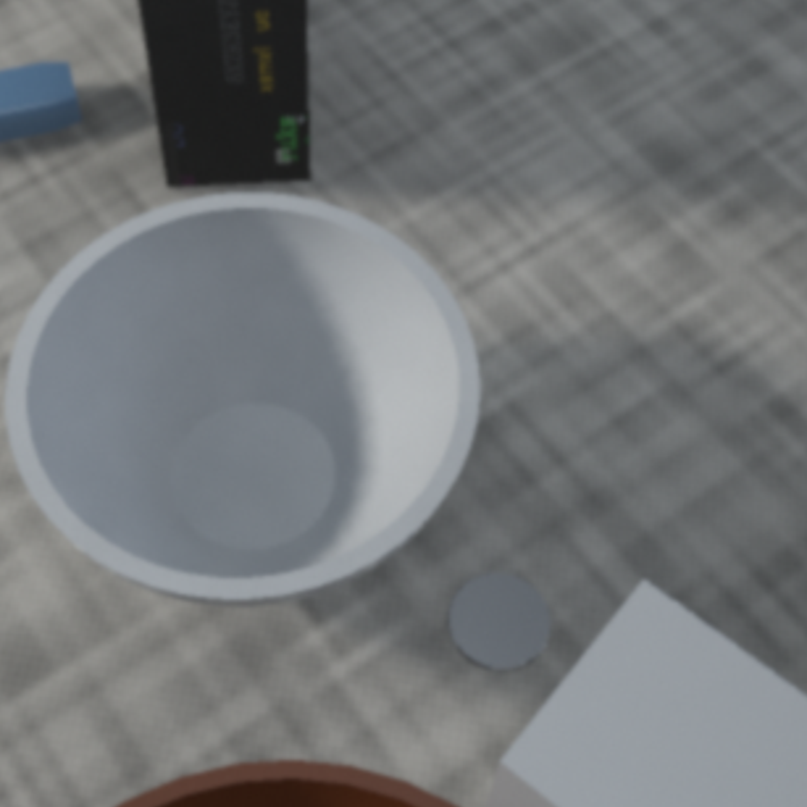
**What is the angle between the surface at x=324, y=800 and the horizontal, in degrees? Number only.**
68

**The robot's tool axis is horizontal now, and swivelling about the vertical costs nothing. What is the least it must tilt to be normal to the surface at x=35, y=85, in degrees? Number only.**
89

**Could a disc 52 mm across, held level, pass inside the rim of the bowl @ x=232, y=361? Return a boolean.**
true

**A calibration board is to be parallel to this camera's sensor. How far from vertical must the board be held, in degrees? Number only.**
60

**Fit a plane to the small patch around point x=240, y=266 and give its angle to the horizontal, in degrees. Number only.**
63

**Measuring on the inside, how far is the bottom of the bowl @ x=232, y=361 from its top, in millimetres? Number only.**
37

